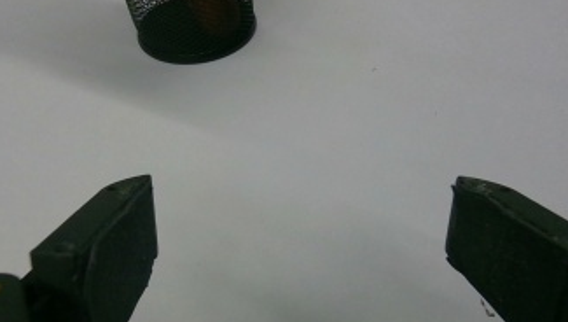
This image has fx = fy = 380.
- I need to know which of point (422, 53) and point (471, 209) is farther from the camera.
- Point (422, 53).
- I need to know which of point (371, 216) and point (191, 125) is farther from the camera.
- Point (191, 125).
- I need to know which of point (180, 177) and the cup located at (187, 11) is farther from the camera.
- The cup located at (187, 11).
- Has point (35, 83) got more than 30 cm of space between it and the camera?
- No.
